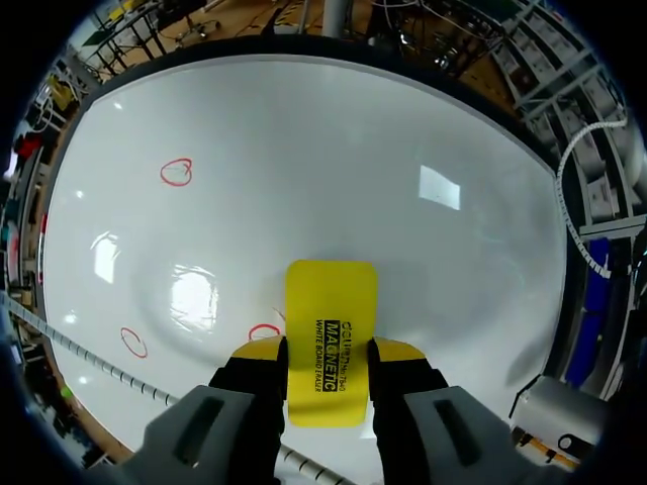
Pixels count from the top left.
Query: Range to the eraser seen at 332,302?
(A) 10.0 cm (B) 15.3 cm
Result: (A) 10.0 cm
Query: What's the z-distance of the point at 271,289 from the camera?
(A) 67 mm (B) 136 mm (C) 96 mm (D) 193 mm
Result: (B) 136 mm
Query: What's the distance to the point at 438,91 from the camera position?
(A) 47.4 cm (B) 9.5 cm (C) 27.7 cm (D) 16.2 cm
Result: (D) 16.2 cm
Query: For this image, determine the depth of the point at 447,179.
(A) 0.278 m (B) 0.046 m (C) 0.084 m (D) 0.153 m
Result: (D) 0.153 m
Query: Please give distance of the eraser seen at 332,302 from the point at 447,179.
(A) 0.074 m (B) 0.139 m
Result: (B) 0.139 m
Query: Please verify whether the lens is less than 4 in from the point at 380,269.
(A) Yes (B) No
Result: (B) No
